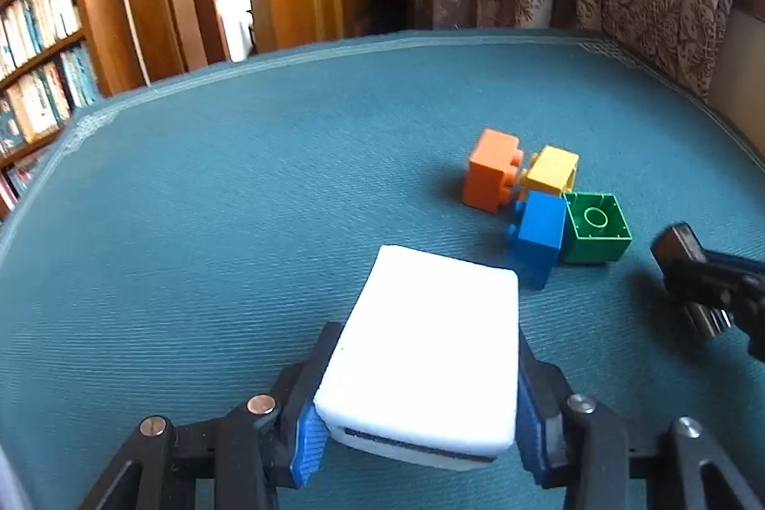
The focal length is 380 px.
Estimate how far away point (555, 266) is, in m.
0.175
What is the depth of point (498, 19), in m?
0.511
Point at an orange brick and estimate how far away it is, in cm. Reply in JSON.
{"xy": [497, 156], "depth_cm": 18.3}
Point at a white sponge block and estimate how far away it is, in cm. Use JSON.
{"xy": [418, 382], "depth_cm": 8.3}
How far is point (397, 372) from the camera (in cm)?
8.5
